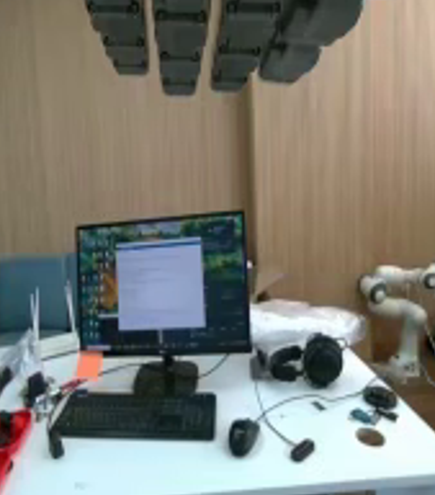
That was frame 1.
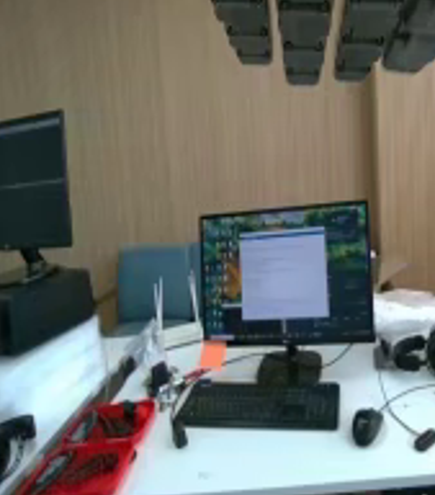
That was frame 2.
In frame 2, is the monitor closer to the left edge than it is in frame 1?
no

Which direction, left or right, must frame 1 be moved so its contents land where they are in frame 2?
right

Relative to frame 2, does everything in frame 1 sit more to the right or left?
left

